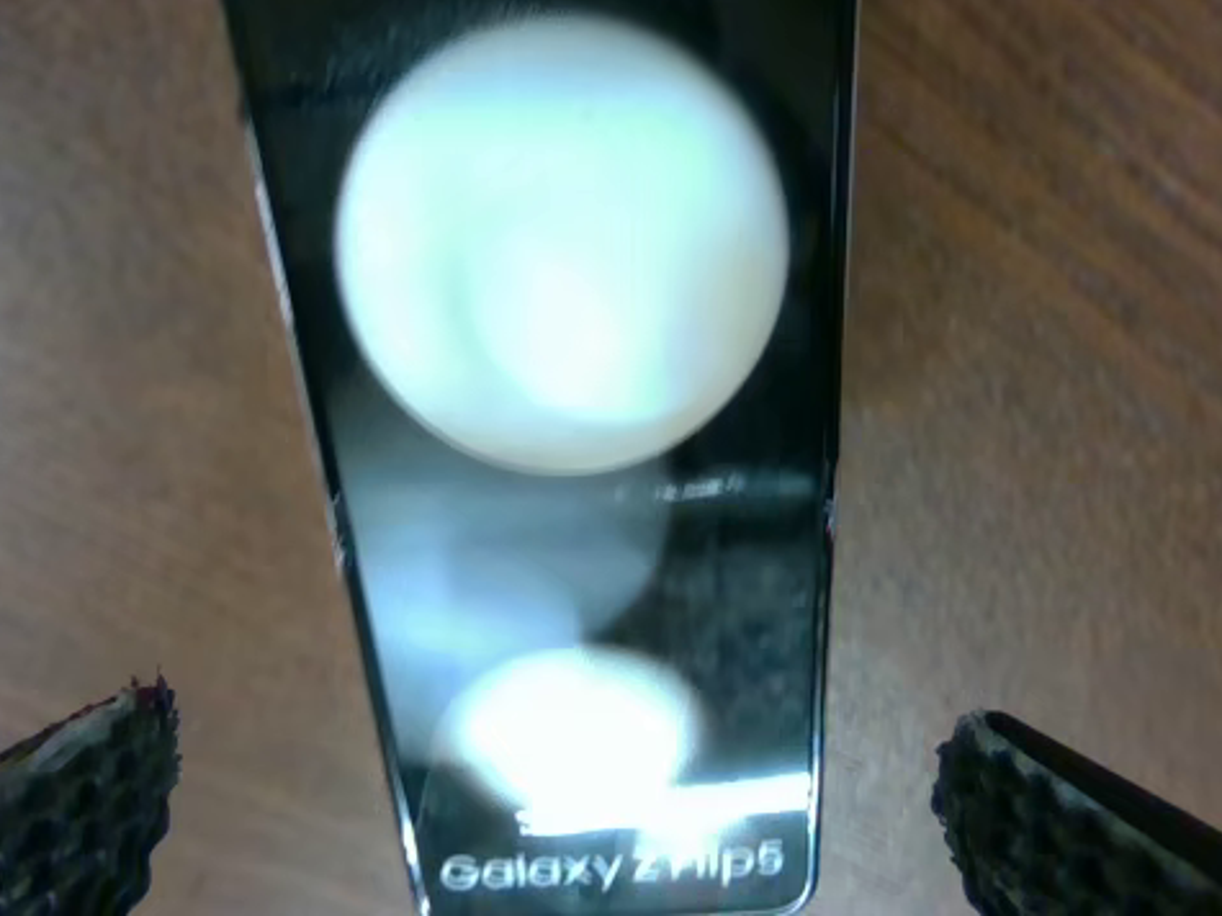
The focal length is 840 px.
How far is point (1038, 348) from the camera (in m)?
0.120
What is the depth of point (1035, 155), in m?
0.109
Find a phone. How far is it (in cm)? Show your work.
Pixel: (587, 551)
Edges: (320, 452), (834, 452)
Size in the image = 834 - 320 = 514 px
True size ≈ 7.2 cm
Distance from the camera = focal length × true size / size in the image = 840 × 7.2 / 514 = 11.8 cm
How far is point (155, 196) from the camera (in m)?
0.113
